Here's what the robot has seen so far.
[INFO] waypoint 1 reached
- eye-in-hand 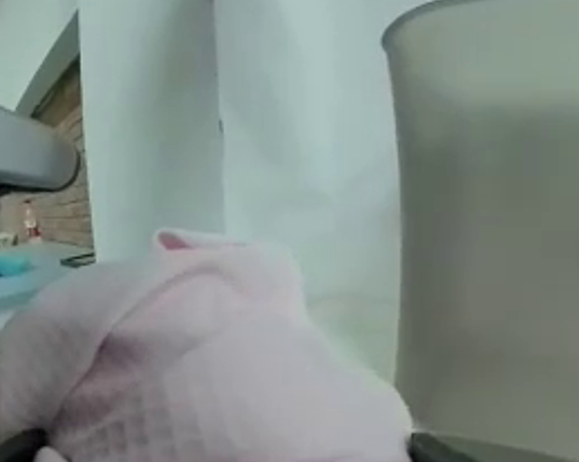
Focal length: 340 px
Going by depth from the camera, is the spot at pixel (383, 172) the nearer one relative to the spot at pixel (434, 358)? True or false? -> False
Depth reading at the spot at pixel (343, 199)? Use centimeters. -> Maybe 46.3 cm.
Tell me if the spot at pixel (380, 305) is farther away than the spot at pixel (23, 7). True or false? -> False
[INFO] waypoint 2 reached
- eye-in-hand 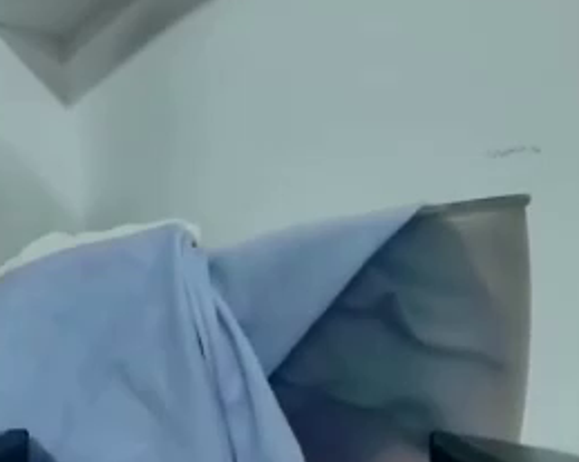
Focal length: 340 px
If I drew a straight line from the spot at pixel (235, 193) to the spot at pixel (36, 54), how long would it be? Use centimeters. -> About 47.3 cm, straight-line.
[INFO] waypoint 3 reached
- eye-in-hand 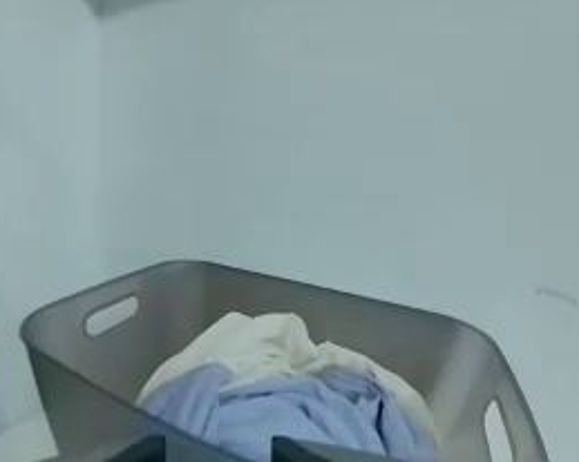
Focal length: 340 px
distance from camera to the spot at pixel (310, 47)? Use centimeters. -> 33.2 cm.
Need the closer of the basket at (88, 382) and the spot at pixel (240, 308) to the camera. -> It looks like the basket at (88, 382) is nearer.
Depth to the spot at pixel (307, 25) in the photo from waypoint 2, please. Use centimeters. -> Depth: 35.4 cm.
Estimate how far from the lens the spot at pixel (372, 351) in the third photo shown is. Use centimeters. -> Maybe 34.4 cm.
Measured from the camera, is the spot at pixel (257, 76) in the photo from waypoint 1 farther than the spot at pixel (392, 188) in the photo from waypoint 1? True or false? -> False
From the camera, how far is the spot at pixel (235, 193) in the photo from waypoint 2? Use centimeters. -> It's about 39.0 cm away.
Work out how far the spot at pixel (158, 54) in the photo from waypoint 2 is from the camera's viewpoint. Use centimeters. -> Around 43.2 cm.
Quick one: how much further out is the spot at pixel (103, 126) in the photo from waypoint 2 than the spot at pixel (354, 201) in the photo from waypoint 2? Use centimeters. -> 13.6 cm farther.
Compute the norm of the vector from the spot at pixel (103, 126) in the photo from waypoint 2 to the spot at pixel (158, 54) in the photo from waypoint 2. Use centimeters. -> roughly 14.3 cm
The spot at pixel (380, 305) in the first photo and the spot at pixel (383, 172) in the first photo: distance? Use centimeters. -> Best guess: 16.6 cm.
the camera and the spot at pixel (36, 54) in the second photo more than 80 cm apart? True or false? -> False
